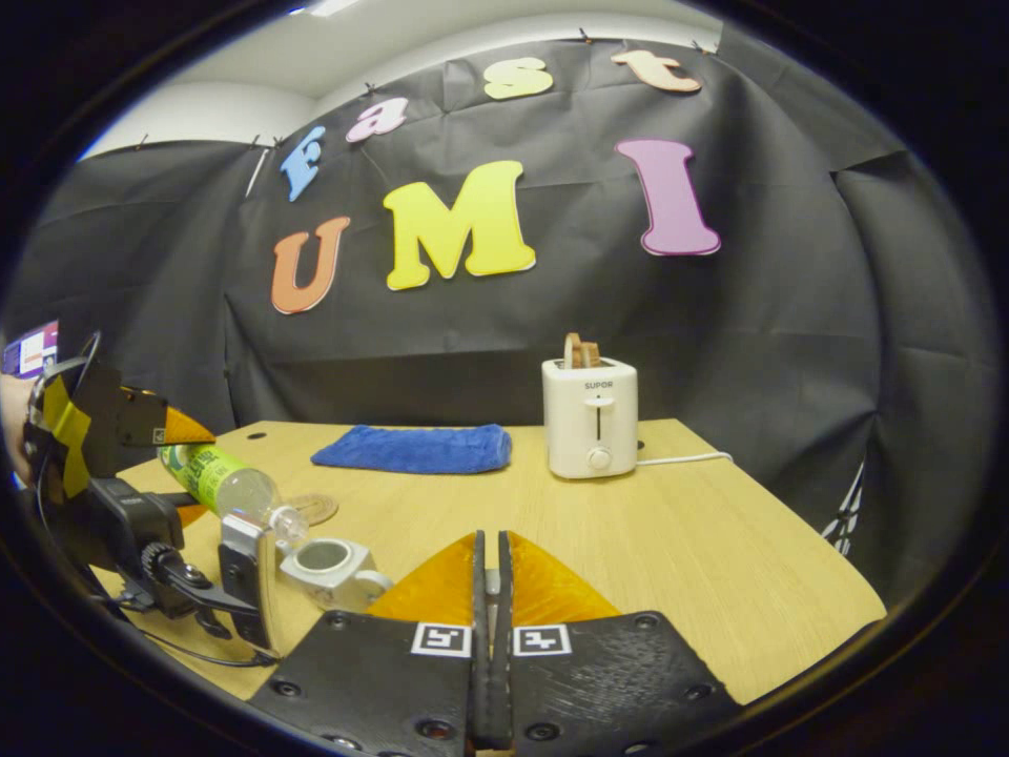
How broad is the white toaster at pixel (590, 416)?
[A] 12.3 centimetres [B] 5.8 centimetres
[A] 12.3 centimetres
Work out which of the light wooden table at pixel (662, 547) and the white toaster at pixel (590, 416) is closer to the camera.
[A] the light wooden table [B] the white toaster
[A] the light wooden table
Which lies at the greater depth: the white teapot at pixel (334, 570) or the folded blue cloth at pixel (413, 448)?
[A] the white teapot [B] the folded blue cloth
[B] the folded blue cloth
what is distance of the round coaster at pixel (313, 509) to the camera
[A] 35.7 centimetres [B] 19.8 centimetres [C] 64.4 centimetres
[A] 35.7 centimetres
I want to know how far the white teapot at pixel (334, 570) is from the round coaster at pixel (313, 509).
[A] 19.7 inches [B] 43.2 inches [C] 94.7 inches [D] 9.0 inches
[D] 9.0 inches
